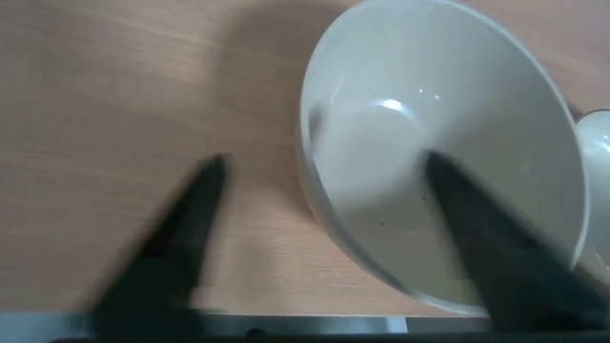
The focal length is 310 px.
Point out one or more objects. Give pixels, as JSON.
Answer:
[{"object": "bowl", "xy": [448, 143]}]

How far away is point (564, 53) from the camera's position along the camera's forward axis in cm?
24.2

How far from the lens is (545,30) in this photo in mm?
245

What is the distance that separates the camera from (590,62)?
0.819ft

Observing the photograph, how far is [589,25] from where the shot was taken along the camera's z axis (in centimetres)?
27.0

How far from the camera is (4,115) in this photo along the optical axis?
13.3 centimetres

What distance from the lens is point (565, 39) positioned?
9.84 inches

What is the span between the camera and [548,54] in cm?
23.5

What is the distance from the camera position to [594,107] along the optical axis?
0.757ft
